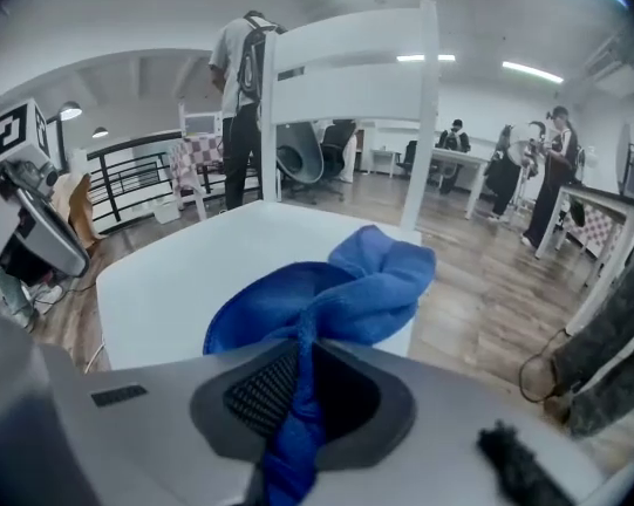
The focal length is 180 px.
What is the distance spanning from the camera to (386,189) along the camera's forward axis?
2927 mm

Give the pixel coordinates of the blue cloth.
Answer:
(325, 300)

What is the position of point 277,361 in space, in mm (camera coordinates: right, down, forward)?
(-19, 53, 77)

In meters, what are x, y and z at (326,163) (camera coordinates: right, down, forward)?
(0.115, -1.041, 1.921)

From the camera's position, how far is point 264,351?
0.260 ft

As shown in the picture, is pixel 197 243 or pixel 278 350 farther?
pixel 197 243

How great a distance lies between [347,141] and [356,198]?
731 mm

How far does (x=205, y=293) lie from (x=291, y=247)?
0.125m

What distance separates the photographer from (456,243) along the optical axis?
1237 mm

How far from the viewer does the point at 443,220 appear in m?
1.680

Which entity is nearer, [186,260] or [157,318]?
[157,318]

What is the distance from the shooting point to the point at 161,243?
24.5 cm

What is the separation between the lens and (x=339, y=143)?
196.4 cm

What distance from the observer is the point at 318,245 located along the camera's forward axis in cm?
25.1

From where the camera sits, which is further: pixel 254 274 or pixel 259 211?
pixel 259 211

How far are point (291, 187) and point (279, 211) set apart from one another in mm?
2364

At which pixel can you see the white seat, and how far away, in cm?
(178, 273), 18.5 cm

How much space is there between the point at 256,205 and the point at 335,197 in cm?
199.9

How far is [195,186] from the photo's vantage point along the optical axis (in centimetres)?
119.9
